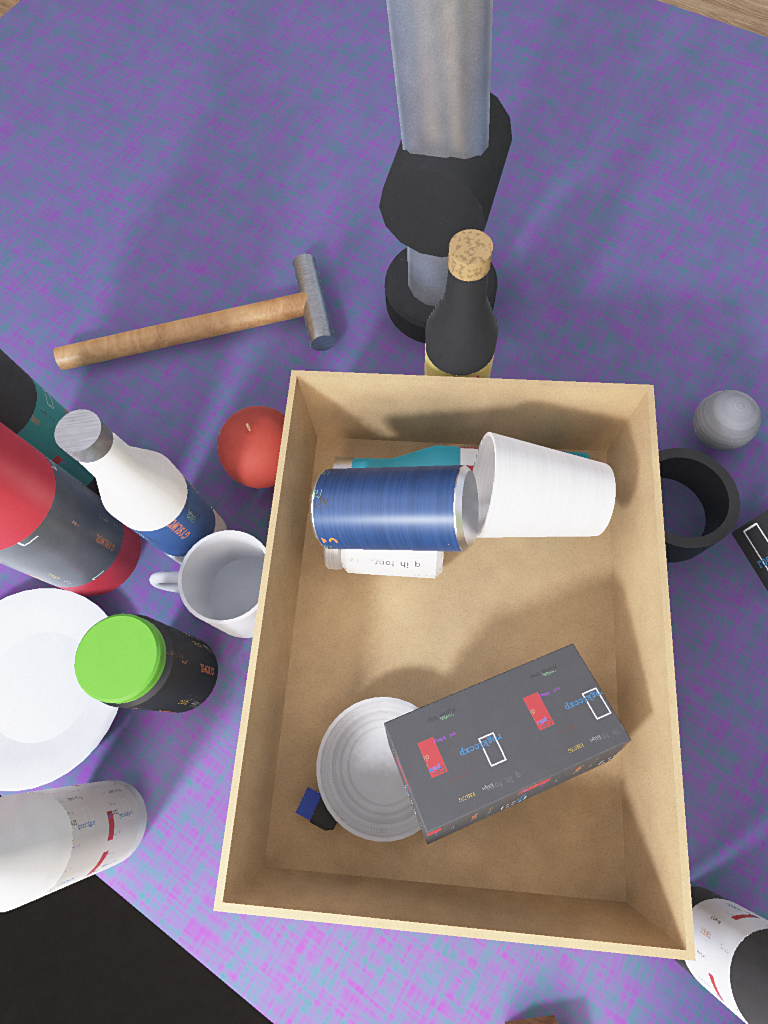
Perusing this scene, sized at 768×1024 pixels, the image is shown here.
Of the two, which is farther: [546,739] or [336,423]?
[336,423]

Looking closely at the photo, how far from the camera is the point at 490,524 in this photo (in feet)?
1.592

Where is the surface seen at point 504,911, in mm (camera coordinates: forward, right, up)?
(438, 84, -278)

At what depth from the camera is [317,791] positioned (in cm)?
53.1

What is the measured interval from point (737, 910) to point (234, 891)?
1.128 ft

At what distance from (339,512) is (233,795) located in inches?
8.28

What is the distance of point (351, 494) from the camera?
47.8cm

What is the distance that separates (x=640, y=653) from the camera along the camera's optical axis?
49.4cm

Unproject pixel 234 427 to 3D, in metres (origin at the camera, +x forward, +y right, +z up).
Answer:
(0.575, -0.137, 0.077)

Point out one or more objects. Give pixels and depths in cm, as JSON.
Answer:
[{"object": "bottle", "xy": [463, 313], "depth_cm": 47.5}, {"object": "jar", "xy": [144, 665], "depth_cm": 44.1}]

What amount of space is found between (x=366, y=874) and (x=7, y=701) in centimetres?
35.3

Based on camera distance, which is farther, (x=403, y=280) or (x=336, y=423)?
(x=403, y=280)

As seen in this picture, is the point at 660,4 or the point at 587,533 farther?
the point at 660,4

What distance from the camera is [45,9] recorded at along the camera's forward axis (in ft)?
2.933

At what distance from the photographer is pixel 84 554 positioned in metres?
0.526

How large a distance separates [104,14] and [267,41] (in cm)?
24.7

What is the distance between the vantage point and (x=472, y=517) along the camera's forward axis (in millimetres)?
484

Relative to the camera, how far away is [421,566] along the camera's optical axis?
0.544 meters
